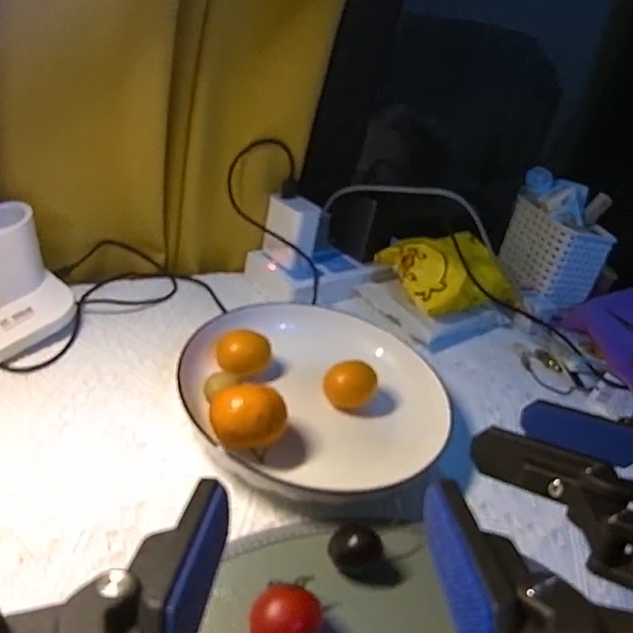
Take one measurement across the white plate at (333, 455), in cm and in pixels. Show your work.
Real size: about 17.4 cm
Opposite edges: (180, 398), (450, 406)
Size in pixels = sqrt((450 - 180)^2 + (406 - 398)^2) = 270 px
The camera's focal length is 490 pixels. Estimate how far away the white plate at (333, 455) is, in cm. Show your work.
Distance = focal length * real size / size in pixels = 490 * 17.4 / 270 = 31.6 cm
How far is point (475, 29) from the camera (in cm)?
46.6
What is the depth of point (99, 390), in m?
0.295
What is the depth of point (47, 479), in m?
0.231
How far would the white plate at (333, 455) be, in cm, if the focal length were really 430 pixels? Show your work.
Distance = focal length * real size / size in pixels = 430 * 17.4 / 270 = 27.7 cm
